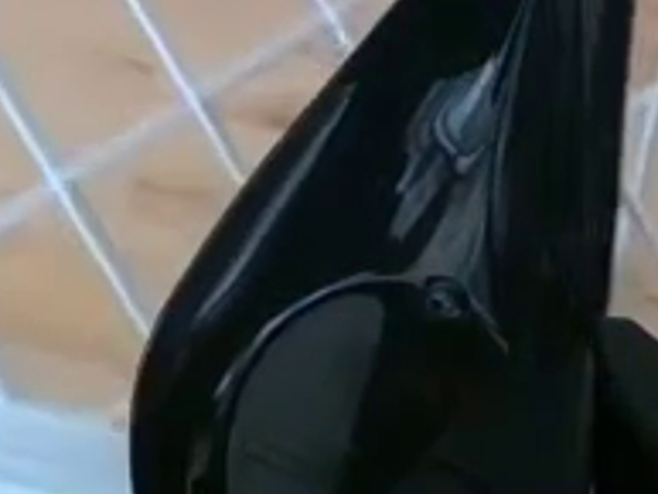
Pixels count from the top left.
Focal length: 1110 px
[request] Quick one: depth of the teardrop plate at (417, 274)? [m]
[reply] 0.118 m
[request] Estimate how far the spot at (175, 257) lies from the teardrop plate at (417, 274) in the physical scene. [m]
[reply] 0.073 m
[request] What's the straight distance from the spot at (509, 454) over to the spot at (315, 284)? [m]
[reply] 0.049 m
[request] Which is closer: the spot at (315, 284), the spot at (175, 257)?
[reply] the spot at (315, 284)
